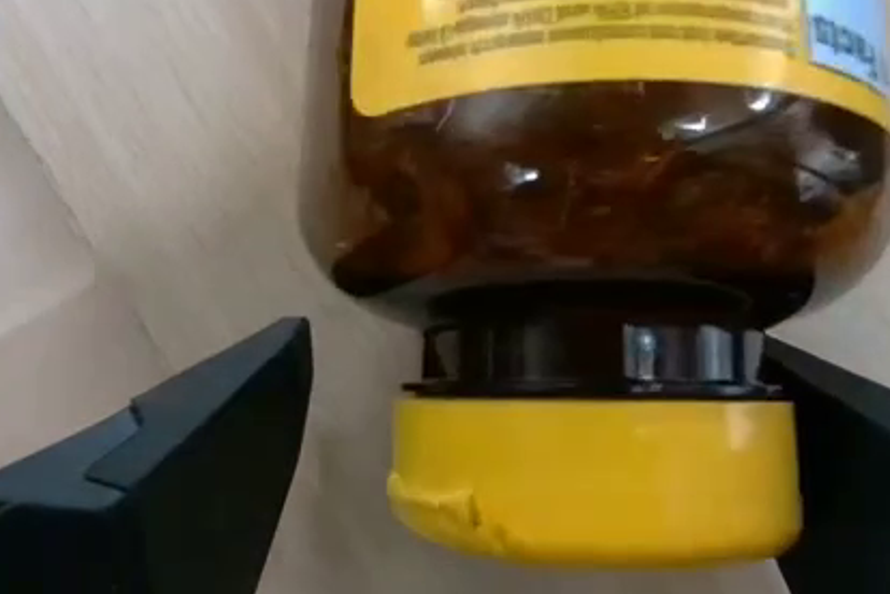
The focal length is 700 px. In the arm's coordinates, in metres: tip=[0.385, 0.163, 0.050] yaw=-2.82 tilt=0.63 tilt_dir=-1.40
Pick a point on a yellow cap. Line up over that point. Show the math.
Yellow cap: at (557, 483)
Spot straight below the gripper: (524, 355)
Offset right in the image: about -0.007 m (measured parallel to the ground, though from here the point appears right of the landing spot)
Offset up in the image: about -0.017 m
Image right, in the arm's axes = (cos(yaw), sin(yaw)) = (cos(-2.82), sin(-2.82)) = (-0.949, -0.316)
Image up, in the arm's axes = (-sin(yaw), cos(yaw)) = (0.316, -0.949)
Move = offset right * image right + offset up * image up = -0.007 * (-0.949, -0.316) + (-0.017) * (0.316, -0.949) = (0.001, 0.018) m
New position = tip + move = (0.385, 0.163) + (0.001, 0.018) = (0.386, 0.181) m
Distance to move = sqrt(0.001^2 + 0.018^2) = 0.018 m
Already lined up (within 0.02 m)? 0.018 < 0.02, so yes
